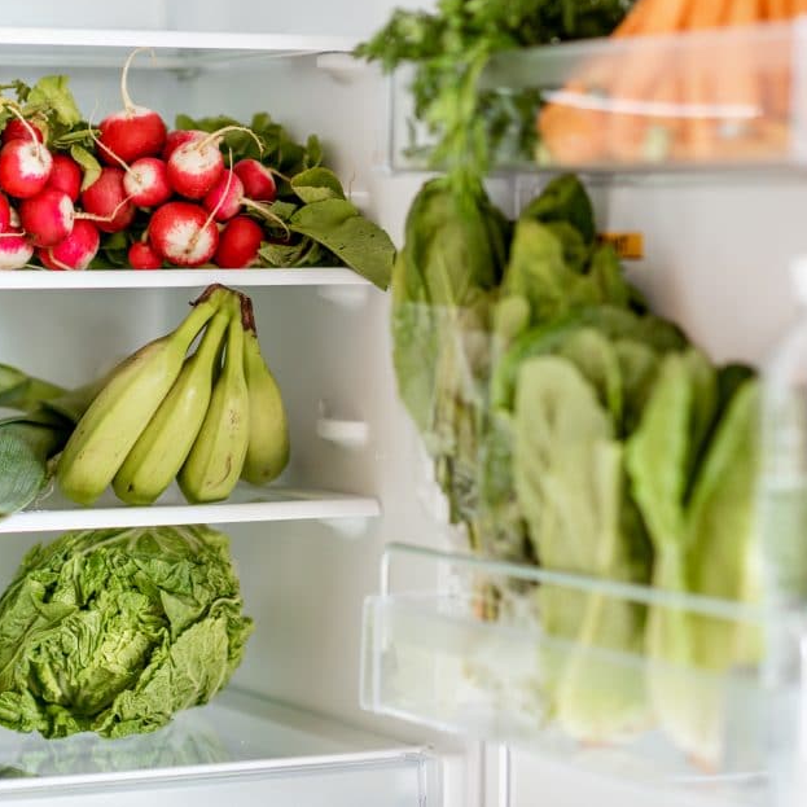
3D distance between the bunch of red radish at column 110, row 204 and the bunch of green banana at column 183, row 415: 0.17 metres
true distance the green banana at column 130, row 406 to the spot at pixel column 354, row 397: 0.19 metres
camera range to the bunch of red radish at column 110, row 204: 1.87 metres
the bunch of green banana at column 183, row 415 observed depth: 1.83 metres
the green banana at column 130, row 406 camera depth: 1.82 metres
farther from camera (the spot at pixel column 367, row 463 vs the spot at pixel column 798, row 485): the spot at pixel column 367, row 463
